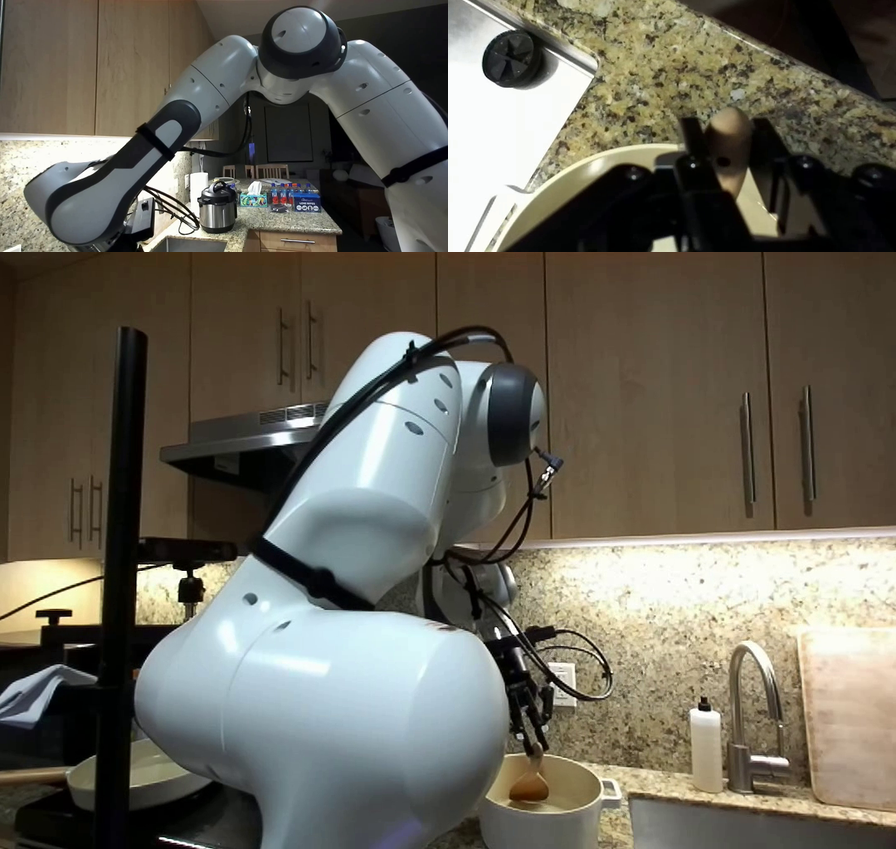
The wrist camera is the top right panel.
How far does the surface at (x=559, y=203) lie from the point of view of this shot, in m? 0.314 m
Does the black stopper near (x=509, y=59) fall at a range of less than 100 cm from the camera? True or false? true
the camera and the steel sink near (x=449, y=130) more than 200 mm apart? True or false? true
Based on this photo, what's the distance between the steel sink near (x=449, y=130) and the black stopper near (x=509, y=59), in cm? 14.9 cm
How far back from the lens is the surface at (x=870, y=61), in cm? 122.4 cm
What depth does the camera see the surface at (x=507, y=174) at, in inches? 22.7 in
